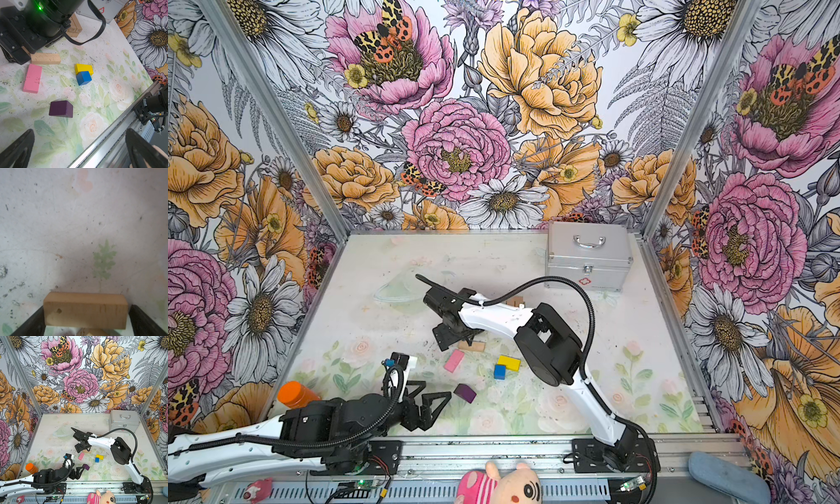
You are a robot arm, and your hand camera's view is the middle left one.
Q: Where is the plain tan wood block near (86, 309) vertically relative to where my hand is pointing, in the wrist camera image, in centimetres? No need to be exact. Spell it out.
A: up one centimetre
